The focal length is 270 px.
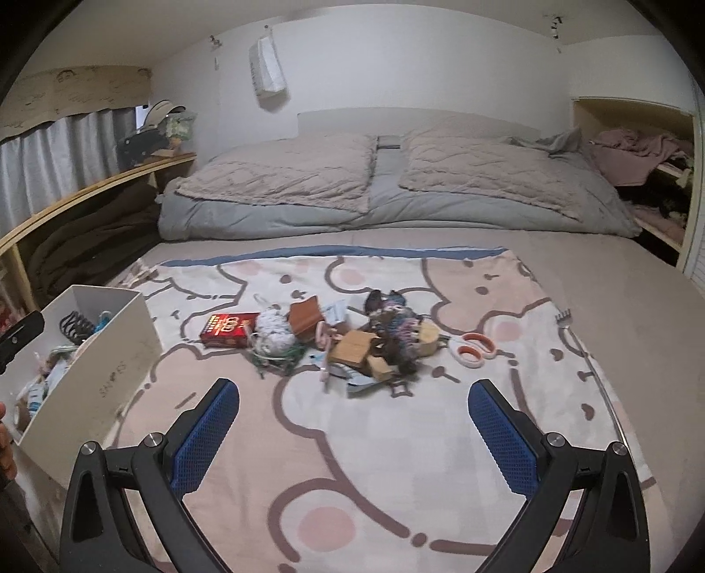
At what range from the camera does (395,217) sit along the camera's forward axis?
78.3cm

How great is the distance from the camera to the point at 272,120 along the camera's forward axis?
38.18 inches

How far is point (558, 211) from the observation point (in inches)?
27.03

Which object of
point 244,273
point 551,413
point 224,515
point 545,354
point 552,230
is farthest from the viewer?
point 552,230

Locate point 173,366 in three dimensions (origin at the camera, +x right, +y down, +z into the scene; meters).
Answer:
(-0.263, 0.092, 0.324)

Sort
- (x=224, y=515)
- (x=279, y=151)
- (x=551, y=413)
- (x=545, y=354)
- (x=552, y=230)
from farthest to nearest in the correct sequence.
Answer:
(x=279, y=151), (x=552, y=230), (x=545, y=354), (x=551, y=413), (x=224, y=515)

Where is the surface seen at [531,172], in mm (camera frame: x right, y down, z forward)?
(608, -453, 715)

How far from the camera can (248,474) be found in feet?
0.666

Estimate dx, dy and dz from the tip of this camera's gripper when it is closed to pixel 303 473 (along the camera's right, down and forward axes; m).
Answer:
(-0.048, 0.116, 0.079)

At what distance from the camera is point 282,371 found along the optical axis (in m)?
0.320

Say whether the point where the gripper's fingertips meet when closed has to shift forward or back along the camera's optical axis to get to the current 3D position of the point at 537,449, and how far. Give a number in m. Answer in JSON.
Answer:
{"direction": "back", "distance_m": 0.071}

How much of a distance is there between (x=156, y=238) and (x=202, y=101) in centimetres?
74.9

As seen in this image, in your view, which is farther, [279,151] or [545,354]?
[279,151]

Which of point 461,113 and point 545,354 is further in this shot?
point 461,113

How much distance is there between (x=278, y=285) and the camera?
48.6cm

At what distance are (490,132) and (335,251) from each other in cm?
98.6

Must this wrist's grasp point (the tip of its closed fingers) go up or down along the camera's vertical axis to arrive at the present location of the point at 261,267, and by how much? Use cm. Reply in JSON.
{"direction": "up", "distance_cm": 10.9}

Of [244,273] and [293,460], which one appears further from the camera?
[244,273]

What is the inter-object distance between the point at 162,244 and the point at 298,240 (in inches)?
21.30

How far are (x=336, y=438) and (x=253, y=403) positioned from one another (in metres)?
0.105

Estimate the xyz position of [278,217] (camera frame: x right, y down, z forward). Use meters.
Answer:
(-0.233, -0.260, 0.774)

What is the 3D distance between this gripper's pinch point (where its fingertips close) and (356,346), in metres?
0.192

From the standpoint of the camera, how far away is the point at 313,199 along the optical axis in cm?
77.8

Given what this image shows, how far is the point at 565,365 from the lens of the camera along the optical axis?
266 mm

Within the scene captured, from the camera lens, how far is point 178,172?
3.263 ft

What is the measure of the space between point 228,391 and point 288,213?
29.86 inches

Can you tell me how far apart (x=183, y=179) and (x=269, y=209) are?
38.2 centimetres
